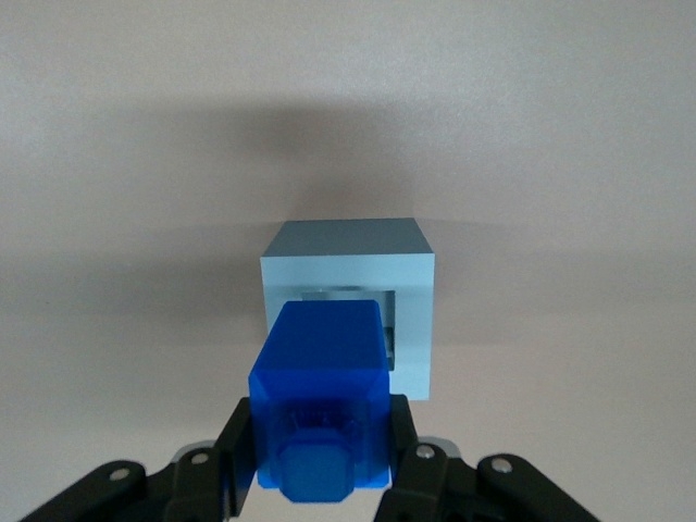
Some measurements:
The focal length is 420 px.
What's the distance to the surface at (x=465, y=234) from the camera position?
I'd say 29.7 centimeters.

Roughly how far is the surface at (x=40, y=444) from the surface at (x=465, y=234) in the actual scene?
Best guess: 39.4 centimeters.

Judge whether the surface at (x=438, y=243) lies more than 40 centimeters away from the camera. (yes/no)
no

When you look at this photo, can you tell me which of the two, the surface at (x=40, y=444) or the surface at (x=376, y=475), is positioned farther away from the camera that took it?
The surface at (x=40, y=444) sits farther back.

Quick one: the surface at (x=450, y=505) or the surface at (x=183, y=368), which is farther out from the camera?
I'd go with the surface at (x=183, y=368).

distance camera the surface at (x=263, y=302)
It's roughly 31.4 centimeters from the lens.

